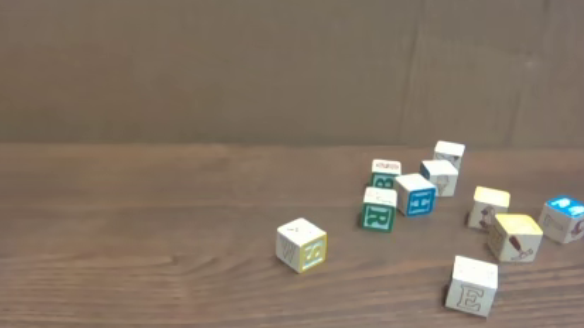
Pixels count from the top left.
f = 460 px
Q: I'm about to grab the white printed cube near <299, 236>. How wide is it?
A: approximately 4.6cm
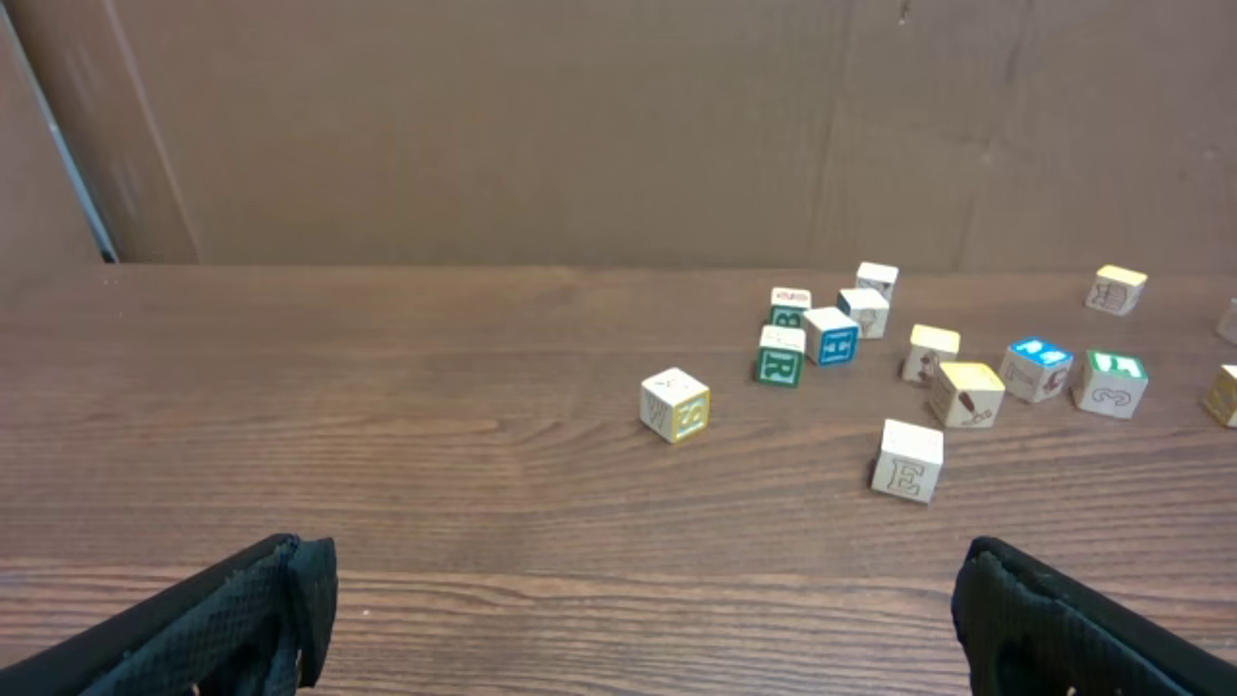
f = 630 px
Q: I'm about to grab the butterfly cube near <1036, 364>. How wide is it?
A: approximately 4.0cm
